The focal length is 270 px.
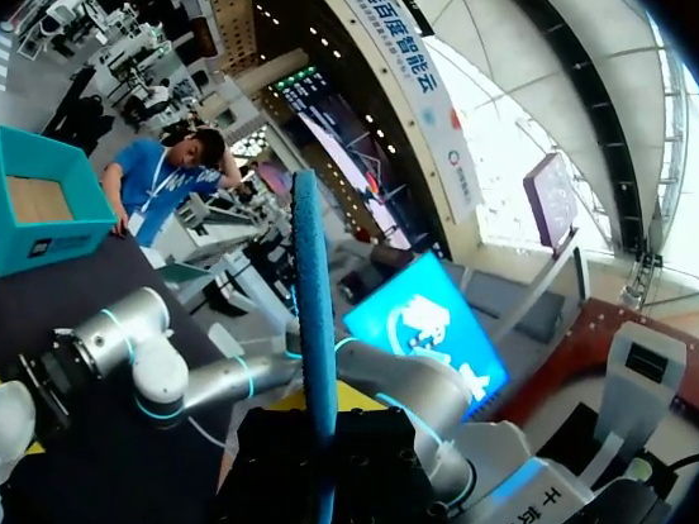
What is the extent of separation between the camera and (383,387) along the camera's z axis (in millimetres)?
323

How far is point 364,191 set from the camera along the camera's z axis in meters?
7.323

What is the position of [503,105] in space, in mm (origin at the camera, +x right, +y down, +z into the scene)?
(4036, -4079, 5222)

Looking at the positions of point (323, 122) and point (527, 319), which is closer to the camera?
point (527, 319)

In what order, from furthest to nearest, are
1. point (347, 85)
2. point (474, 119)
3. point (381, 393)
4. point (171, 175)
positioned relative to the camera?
point (347, 85)
point (474, 119)
point (171, 175)
point (381, 393)

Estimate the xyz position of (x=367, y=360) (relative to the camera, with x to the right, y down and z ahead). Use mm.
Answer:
(28, 139, 364)

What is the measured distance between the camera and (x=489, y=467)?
34.7 cm

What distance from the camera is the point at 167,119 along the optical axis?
14.670 feet

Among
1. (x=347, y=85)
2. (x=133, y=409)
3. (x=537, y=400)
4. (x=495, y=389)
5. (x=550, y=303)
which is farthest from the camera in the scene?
(x=347, y=85)

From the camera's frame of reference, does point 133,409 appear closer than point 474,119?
Yes

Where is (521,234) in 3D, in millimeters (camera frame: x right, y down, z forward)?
(4582, -790, 6072)

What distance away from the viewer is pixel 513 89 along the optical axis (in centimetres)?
477.4

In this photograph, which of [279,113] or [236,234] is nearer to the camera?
[236,234]

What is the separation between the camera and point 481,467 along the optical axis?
357 mm

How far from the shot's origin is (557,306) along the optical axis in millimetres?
2190

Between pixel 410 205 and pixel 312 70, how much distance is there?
529.9 cm

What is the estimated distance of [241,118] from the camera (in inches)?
266.00

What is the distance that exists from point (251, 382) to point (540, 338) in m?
2.760

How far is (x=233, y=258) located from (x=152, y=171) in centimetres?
106.3

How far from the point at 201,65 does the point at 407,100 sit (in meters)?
5.755

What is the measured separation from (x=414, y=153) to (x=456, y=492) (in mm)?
7282

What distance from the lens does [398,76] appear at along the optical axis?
5755mm

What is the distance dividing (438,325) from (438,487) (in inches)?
48.39
